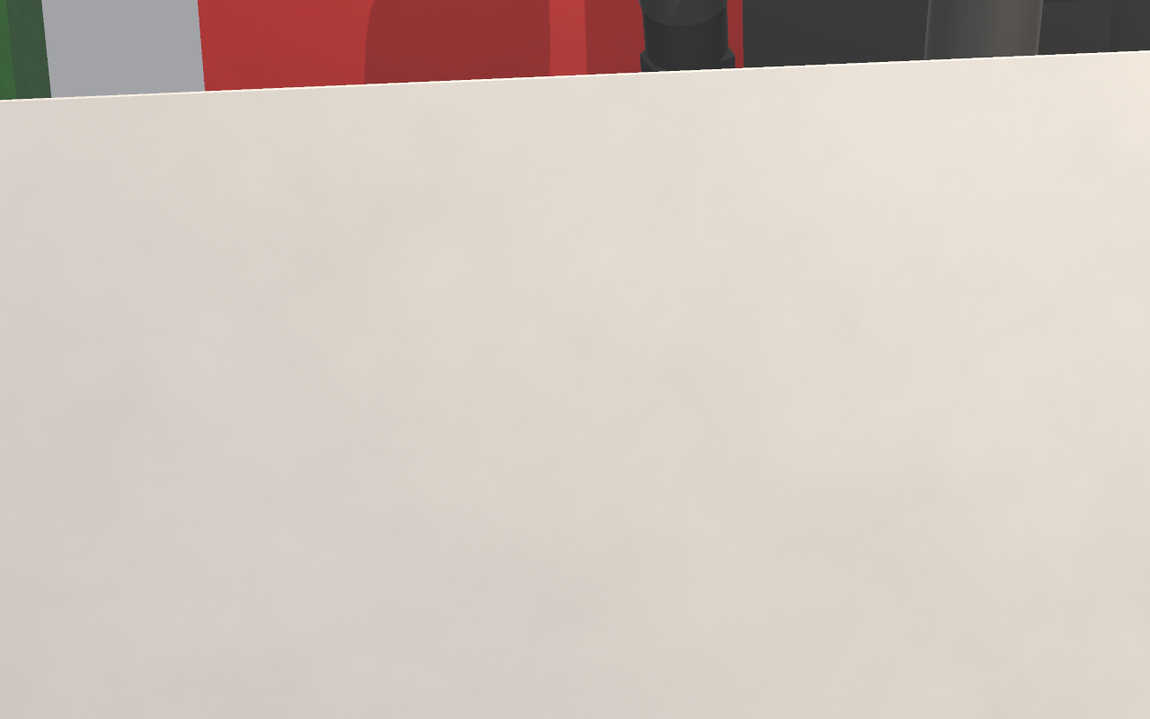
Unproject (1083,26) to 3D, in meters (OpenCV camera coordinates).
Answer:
(0.392, -0.256, 1.270)

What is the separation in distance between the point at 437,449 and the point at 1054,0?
0.907 m

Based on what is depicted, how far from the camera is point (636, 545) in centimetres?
57.3

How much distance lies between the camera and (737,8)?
5.166 feet

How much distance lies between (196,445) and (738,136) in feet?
0.681

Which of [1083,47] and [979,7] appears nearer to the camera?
[979,7]

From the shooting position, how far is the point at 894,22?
133.1 cm

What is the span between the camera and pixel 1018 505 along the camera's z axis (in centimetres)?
58.5

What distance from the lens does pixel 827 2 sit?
134.1 cm

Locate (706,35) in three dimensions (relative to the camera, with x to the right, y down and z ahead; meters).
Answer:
(0.100, -0.245, 1.249)

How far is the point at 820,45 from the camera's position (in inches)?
53.14

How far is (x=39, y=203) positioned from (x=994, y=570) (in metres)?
0.350

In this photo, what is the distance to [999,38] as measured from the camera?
1.014m

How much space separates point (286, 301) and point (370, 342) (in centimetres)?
3.1

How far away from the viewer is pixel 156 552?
55.5 centimetres

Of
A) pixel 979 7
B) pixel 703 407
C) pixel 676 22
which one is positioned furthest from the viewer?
pixel 676 22

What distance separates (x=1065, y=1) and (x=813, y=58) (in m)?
0.202

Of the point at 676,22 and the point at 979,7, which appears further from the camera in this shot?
the point at 676,22

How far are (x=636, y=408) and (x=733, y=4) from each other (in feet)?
3.539

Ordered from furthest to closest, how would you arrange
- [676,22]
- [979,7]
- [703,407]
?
[676,22], [979,7], [703,407]

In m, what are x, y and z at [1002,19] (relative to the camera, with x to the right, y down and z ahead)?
(0.262, -0.208, 1.010)

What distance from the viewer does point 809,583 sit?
582mm
